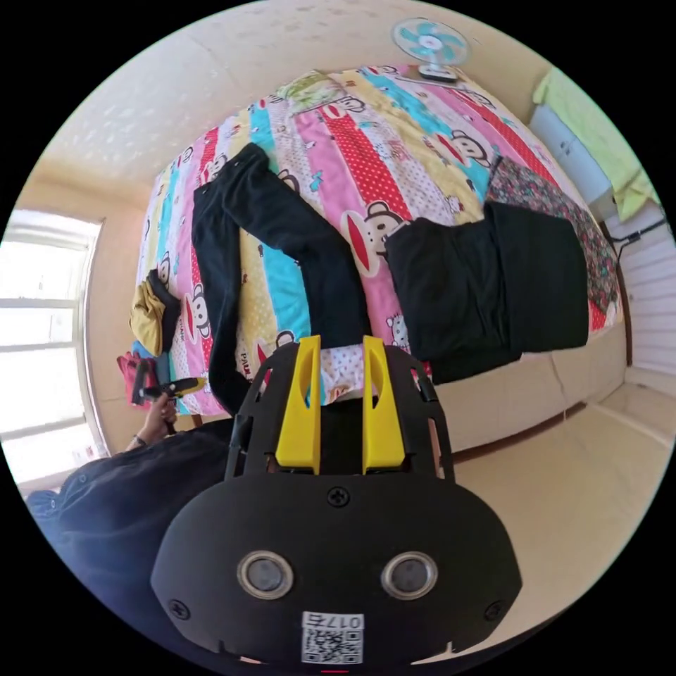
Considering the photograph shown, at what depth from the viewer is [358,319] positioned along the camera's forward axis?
42.2 centimetres

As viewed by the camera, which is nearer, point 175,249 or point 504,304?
point 504,304

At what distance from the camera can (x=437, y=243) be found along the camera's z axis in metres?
0.341

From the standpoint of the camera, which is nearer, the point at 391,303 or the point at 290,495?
the point at 290,495

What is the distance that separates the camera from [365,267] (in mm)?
434

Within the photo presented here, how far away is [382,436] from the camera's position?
6.7 centimetres

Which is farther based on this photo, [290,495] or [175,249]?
[175,249]

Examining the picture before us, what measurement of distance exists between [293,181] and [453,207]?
1.501 feet

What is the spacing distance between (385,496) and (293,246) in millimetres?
527

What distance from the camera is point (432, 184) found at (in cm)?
37.9

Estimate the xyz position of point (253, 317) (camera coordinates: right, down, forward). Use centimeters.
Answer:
(-23.7, -8.0, 50.3)

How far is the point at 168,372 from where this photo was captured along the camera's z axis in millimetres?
632

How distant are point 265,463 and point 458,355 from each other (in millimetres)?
387

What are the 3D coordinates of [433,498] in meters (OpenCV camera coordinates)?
(0.026, 0.043, 0.042)

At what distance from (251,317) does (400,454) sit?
0.528m

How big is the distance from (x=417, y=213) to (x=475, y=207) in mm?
162

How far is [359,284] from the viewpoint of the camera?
1.411 feet

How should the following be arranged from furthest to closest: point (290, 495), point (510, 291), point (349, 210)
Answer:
1. point (349, 210)
2. point (510, 291)
3. point (290, 495)

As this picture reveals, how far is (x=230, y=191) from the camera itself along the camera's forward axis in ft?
1.560

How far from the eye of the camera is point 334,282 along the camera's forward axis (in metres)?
0.441

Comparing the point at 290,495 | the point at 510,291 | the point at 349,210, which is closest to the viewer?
the point at 290,495

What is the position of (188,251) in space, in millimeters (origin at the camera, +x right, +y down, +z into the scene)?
(-576, -358, 566)

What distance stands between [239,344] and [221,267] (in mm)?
247
